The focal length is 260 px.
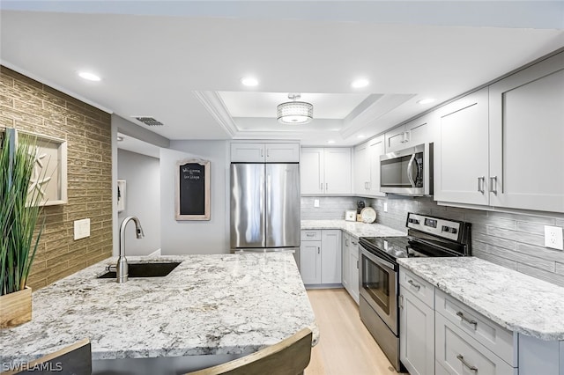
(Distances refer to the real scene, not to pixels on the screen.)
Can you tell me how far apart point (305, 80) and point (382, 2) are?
0.65 metres

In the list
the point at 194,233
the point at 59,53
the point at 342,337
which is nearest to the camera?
the point at 59,53

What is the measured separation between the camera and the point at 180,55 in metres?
1.29

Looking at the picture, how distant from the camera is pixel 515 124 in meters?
1.50

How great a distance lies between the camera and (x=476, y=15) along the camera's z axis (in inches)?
41.6

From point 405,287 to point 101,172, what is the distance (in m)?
2.55

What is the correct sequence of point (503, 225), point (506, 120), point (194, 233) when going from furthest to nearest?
point (194, 233) → point (503, 225) → point (506, 120)

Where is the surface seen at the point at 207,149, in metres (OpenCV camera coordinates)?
(-1.02, -0.53, 3.63)

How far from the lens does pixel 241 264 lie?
1.90 m

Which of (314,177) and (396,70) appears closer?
(396,70)

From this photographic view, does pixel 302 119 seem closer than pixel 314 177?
Yes

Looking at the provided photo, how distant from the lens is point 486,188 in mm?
1693

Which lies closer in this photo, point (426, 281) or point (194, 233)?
point (426, 281)

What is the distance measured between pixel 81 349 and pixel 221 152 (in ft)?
9.86

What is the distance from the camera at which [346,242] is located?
3660 mm

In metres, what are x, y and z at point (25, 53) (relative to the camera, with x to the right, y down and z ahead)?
(-1.20, -0.63, 1.24)

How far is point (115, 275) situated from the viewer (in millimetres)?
1846

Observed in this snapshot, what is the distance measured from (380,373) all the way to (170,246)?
9.27 feet

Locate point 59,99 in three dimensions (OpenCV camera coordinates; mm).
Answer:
(-1418, -565, 1685)

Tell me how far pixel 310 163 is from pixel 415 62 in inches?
112

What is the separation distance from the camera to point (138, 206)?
4.81 meters

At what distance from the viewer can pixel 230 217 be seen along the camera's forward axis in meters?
3.57

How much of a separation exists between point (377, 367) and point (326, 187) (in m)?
2.50
